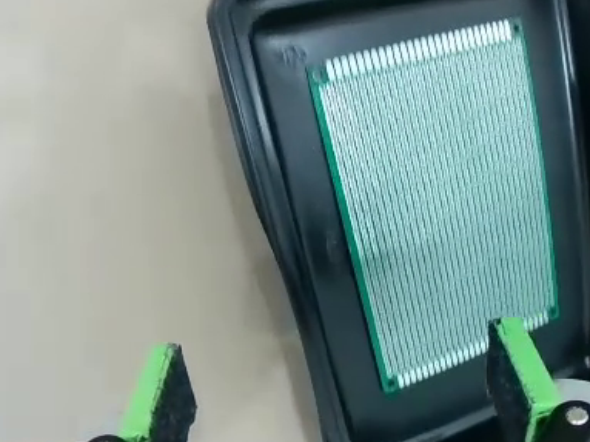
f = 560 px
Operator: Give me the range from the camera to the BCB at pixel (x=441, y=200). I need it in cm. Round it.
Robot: around 18 centimetres
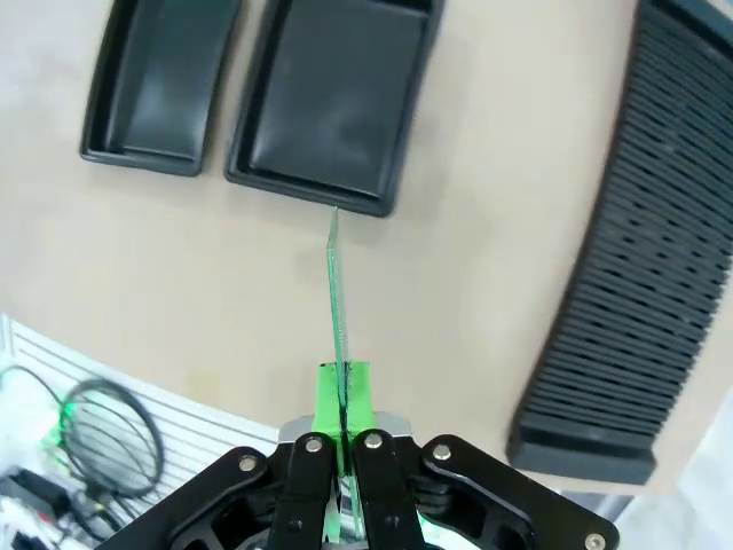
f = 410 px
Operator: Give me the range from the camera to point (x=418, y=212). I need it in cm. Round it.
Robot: around 34 centimetres
